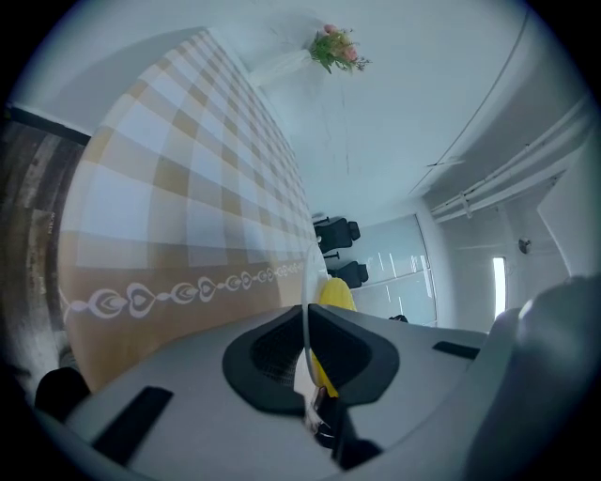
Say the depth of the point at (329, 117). 58.8 cm
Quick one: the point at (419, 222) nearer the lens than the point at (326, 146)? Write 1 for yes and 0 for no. 0
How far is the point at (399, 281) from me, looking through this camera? 225.9 cm
